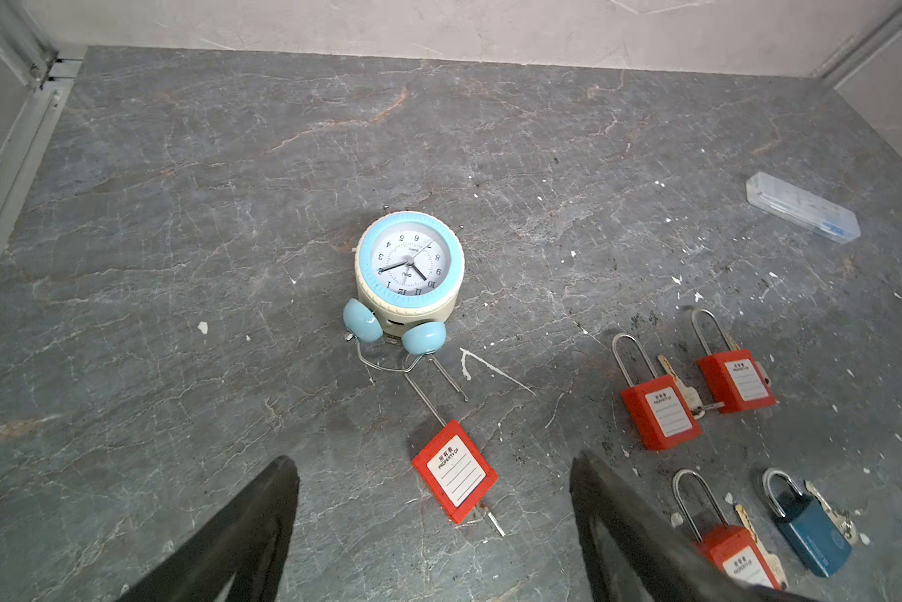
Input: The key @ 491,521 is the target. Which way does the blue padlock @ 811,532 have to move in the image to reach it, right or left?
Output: left
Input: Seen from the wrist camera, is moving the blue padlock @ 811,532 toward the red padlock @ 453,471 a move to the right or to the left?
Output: left
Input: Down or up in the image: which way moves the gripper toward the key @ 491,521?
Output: down
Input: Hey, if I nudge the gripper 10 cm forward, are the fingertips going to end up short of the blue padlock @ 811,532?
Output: No.
